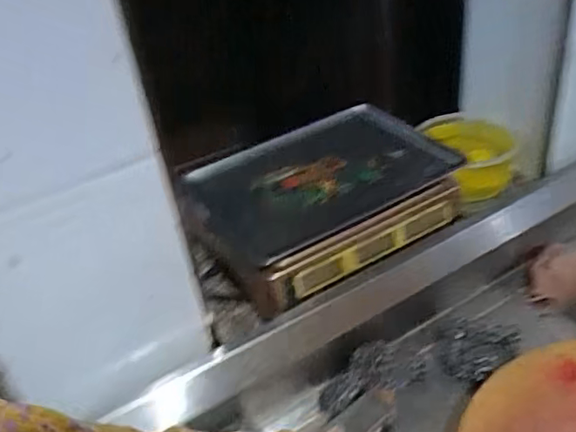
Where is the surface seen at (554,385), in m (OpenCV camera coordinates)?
(0.308, 0.196, 0.674)

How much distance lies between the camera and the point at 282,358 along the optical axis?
2.271 feet

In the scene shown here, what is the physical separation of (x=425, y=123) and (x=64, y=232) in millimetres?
650

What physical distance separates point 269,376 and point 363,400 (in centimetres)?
12.2

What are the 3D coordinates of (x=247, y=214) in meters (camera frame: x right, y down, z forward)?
(-0.055, -0.002, 0.796)

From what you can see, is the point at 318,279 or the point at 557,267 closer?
the point at 318,279

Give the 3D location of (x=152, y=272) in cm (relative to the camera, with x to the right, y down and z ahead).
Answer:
(-13.3, 5.5, 56.9)

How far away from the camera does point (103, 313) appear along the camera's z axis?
0.562 meters

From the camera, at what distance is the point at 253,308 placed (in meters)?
0.767

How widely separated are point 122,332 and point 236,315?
0.209 meters

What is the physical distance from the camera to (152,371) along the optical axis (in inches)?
24.87

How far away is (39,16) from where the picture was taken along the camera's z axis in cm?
43.2

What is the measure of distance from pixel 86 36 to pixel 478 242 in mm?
580

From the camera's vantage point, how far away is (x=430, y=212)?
0.796 metres

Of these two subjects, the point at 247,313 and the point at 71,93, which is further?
the point at 247,313

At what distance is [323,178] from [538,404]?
38.6 cm

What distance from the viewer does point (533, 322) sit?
0.788 meters

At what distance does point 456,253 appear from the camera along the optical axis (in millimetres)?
796

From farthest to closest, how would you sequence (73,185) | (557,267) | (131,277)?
(557,267), (131,277), (73,185)

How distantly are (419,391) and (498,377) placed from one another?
0.096m

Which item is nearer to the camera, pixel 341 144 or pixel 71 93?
pixel 71 93

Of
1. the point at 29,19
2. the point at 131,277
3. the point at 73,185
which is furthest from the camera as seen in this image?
the point at 131,277

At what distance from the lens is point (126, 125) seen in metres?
0.502
